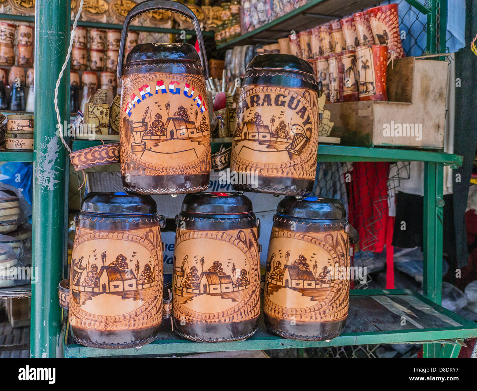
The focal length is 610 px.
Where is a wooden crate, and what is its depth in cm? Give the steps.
Pixel: (399, 110)
Edges: (331, 136), (446, 86)
Size in pixels = √((446 − 331)² + (136 − 86)²) = 125 px
Physical size ≈ 28.6 cm
Depth = focal length × physical size / size in pixels = 610 × 28.6 / 125 = 139.6 cm
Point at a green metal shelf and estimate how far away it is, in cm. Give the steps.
Pixel: (346, 154)
Edges: (75, 142), (461, 157)
Size in pixels = √((461 − 75)² + (157 − 142)²) = 386 px
Physical size ≈ 85.3 cm
Depth = focal length × physical size / size in pixels = 610 × 85.3 / 386 = 134.8 cm
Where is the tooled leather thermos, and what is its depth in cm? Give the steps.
Pixel: (115, 271)
Edges: (112, 348), (119, 192)
Size in pixels = √((119 − 112)² + (348 − 192)²) = 156 px
Physical size ≈ 28.7 cm
Depth = focal length × physical size / size in pixels = 610 × 28.7 / 156 = 112.2 cm
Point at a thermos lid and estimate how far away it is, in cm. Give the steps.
Pixel: (118, 203)
Edges: (83, 203), (155, 205)
Size in pixels = √((155 − 83)² + (205 − 203)²) = 72 px
Physical size ≈ 13.5 cm
Depth = focal length × physical size / size in pixels = 610 × 13.5 / 72 = 114.4 cm
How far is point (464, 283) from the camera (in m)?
1.707
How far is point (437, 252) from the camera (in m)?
1.476
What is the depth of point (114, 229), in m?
1.108
